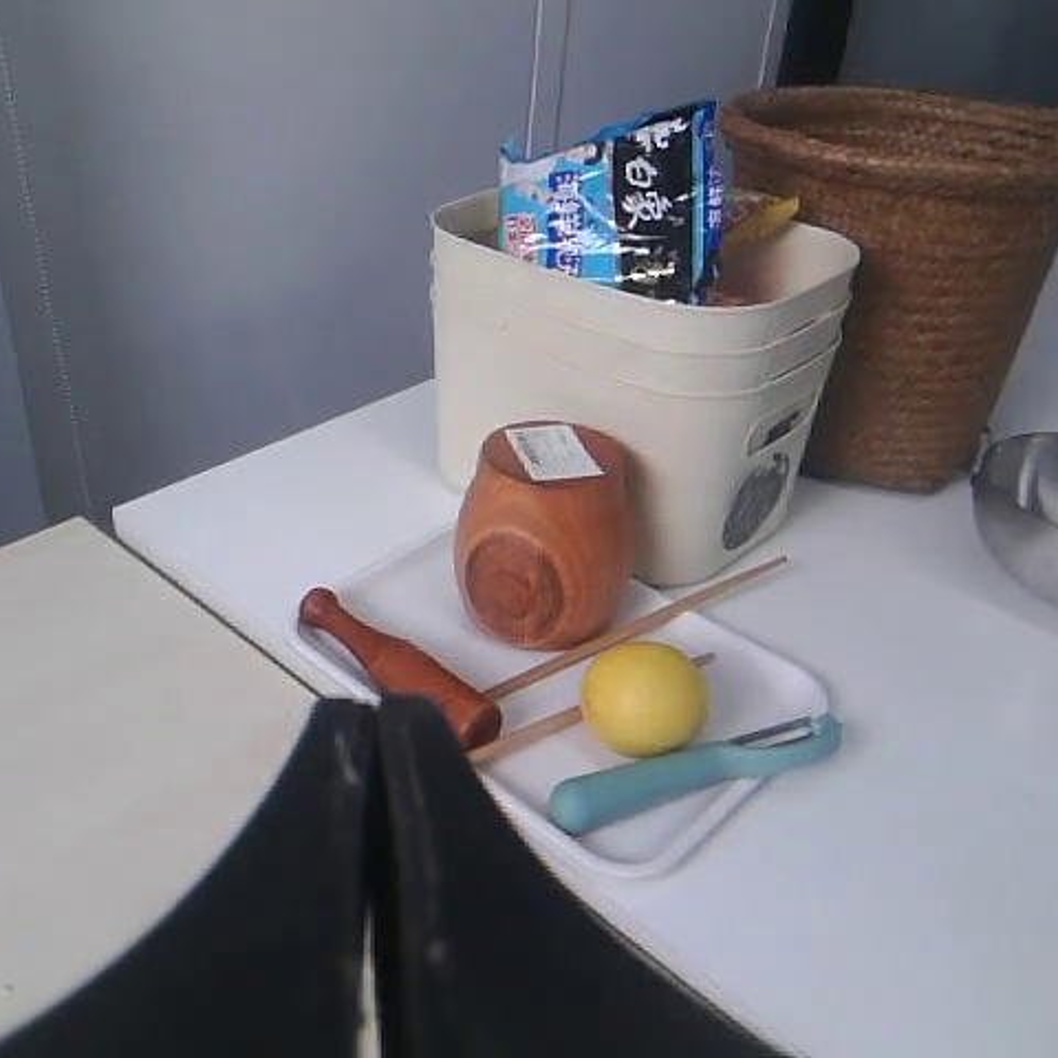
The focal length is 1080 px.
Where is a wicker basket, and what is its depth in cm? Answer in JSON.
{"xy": [918, 276], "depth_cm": 66.8}
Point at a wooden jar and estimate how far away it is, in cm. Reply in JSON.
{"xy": [545, 536], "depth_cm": 57.5}
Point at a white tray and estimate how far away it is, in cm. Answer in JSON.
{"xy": [737, 662], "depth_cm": 60.9}
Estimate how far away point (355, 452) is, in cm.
82.4
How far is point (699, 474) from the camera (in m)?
0.62
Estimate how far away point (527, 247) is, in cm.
66.0
